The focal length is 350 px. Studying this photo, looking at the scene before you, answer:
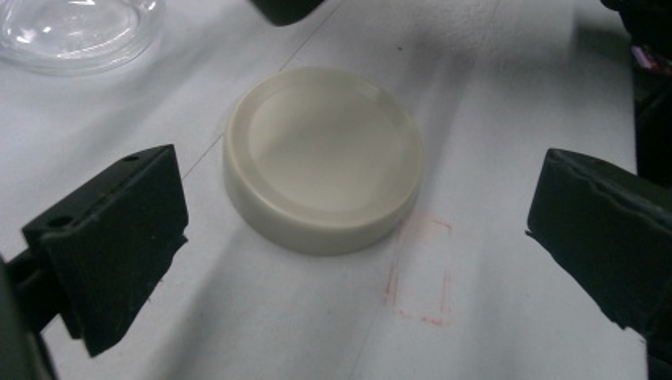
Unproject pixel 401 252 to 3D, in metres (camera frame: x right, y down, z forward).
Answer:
(0.027, 0.026, 0.141)

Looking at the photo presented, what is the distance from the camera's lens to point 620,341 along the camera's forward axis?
0.465 feet

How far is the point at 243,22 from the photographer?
18.8 cm

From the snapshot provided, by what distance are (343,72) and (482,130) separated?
0.275ft

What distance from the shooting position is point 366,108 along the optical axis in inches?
5.92

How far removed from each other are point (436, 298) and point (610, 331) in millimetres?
78

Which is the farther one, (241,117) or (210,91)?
(210,91)

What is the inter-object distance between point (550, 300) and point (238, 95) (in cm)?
16.6

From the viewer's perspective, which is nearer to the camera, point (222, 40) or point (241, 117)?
point (241, 117)

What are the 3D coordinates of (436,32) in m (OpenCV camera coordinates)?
(0.065, -0.102, 0.220)

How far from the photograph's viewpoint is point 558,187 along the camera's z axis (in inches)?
3.01

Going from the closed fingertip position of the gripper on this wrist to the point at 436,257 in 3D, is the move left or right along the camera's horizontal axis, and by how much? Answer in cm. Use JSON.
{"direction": "right", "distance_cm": 3.7}

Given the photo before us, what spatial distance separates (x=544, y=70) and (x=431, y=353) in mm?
201

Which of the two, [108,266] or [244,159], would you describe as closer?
[108,266]

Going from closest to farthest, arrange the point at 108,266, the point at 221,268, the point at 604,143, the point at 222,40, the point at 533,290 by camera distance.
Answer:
the point at 108,266 < the point at 221,268 < the point at 533,290 < the point at 222,40 < the point at 604,143

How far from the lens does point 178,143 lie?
0.146m

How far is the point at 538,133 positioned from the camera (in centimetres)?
19.4

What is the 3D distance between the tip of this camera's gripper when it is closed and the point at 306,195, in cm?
2.3

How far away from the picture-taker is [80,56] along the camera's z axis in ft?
0.514

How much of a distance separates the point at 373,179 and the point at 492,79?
0.128 metres

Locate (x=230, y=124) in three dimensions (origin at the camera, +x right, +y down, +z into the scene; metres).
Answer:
(-0.041, -0.026, 0.133)

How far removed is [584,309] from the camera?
0.146 metres

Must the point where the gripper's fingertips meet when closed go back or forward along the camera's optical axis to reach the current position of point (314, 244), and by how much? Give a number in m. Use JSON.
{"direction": "forward", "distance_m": 0.019}

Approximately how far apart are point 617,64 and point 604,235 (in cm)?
25.8

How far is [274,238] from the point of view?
0.427 feet

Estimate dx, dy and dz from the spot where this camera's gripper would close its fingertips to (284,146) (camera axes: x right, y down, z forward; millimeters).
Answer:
(-25, -12, 26)

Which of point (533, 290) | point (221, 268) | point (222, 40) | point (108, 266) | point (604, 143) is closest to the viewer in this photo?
point (108, 266)
